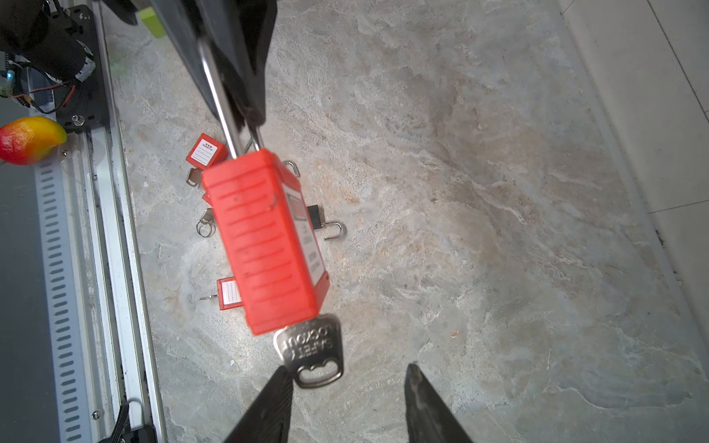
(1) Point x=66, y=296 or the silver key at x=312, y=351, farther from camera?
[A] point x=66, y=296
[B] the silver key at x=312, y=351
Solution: [A] point x=66, y=296
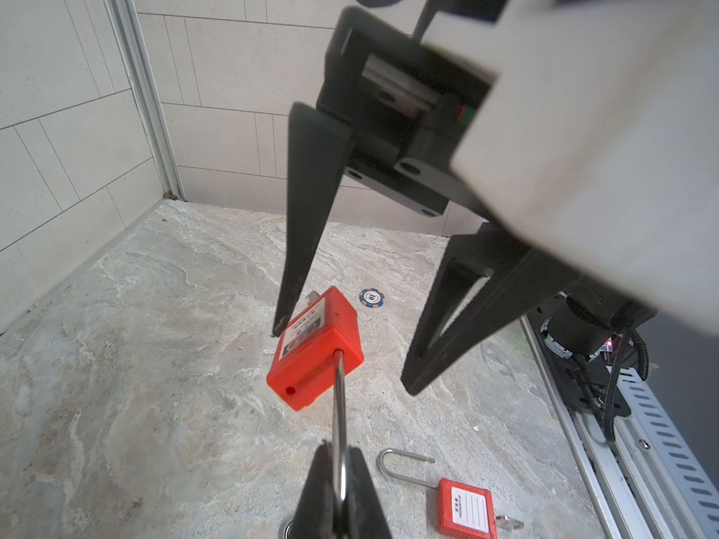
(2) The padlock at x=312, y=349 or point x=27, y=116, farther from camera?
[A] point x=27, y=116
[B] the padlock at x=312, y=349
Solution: [A] point x=27, y=116
